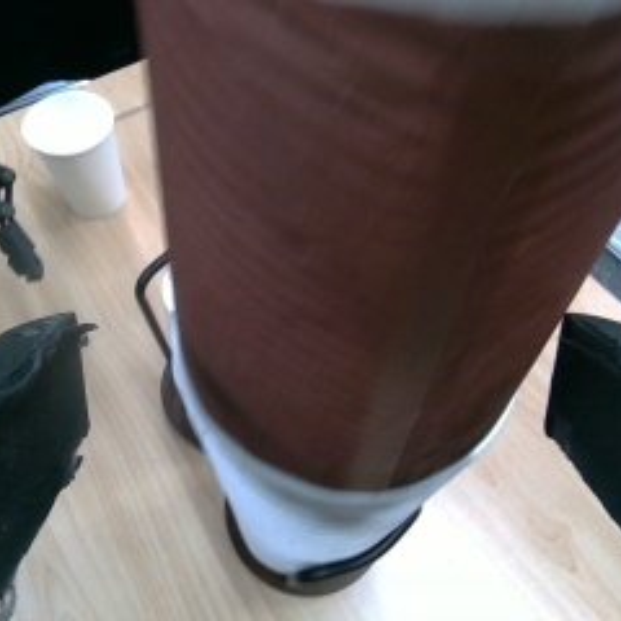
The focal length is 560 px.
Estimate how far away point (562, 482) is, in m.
0.383
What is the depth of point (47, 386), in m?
0.100
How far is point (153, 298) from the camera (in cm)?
47.2
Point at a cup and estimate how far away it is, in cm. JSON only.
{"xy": [68, 125], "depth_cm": 48.7}
